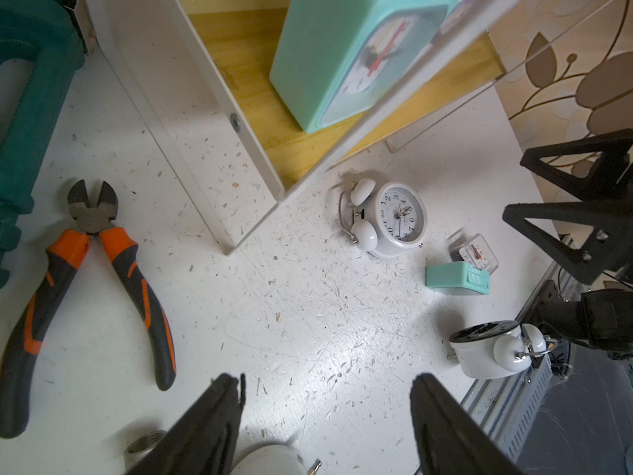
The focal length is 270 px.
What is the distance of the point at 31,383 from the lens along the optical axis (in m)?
0.172

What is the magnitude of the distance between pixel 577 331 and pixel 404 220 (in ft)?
1.199

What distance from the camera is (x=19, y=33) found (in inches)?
7.24

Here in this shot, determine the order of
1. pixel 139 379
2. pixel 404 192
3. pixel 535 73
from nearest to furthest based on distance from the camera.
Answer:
pixel 139 379, pixel 404 192, pixel 535 73

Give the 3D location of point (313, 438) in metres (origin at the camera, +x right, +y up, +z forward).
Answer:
(-0.003, -0.180, 0.254)

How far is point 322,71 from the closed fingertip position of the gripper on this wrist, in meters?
0.109

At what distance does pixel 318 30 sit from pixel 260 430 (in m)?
0.271

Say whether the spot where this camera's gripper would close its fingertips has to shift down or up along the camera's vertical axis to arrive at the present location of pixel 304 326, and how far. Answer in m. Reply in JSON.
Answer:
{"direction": "down", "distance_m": 0.035}

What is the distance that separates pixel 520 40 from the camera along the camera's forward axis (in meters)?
0.615

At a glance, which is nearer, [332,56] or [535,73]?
[332,56]

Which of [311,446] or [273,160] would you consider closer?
[273,160]

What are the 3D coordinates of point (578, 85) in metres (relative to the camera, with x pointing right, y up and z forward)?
(0.586, 0.318, 0.565)

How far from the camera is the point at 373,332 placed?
0.311 m

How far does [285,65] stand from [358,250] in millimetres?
240

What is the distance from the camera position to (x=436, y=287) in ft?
1.172

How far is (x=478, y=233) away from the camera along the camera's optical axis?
0.439 m

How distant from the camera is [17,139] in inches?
6.81

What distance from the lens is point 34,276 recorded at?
189 mm

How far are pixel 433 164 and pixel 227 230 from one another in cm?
35.3

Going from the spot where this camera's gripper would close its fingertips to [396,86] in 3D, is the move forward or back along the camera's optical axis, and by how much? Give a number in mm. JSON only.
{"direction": "back", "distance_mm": 29}

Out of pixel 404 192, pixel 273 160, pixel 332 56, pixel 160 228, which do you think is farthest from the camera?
pixel 404 192

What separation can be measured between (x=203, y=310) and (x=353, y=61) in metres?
0.214

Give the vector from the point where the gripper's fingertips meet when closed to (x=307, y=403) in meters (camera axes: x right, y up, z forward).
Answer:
(-0.012, -0.100, 0.163)

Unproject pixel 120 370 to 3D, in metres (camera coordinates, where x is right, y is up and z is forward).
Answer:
(-0.143, -0.091, 0.200)

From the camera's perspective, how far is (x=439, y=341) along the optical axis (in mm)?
360

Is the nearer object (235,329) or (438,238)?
(235,329)

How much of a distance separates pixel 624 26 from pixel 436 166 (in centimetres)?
48.7
